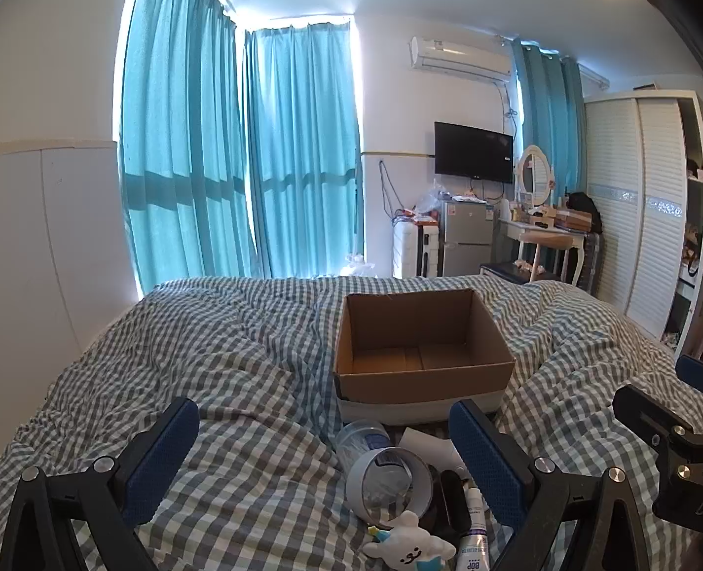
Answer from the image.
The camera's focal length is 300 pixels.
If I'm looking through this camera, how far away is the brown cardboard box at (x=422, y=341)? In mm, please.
512 millimeters.
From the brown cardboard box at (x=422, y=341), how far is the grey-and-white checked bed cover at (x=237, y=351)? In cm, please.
roughly 30.8 centimeters
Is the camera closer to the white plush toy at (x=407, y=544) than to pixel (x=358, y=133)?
yes
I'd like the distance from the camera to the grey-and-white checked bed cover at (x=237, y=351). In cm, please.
Close to 43.0 centimeters.
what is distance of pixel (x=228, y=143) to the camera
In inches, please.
That's 68.2 inches.
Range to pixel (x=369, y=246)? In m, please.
That's 2.483 meters.
